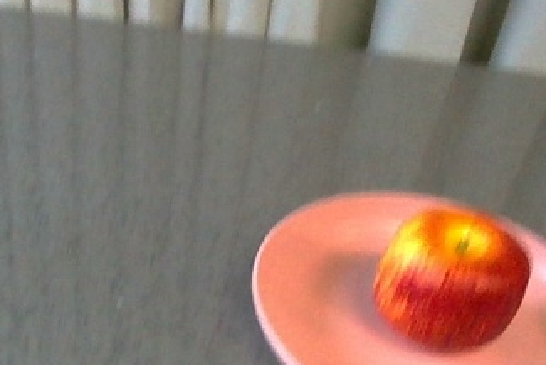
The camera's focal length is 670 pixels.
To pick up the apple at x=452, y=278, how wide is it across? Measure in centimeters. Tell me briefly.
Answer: The span of the apple at x=452, y=278 from edge to edge is 6.7 cm.
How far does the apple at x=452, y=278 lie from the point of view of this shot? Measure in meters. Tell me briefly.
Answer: The range from the camera to the apple at x=452, y=278 is 0.303 m.
